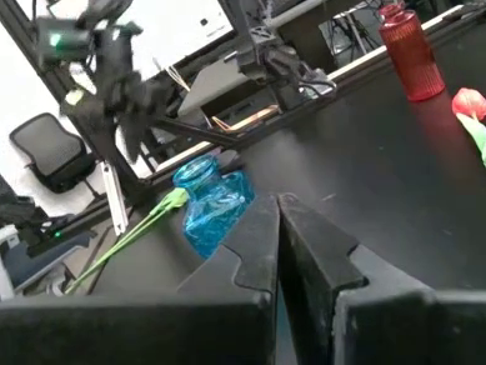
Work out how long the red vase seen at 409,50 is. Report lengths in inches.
5.4
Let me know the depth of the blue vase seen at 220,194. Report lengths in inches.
15.1
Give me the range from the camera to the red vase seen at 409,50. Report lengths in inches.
21.3
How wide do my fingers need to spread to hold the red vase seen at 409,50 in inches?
1.9
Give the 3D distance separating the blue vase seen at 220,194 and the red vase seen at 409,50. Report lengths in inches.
13.2
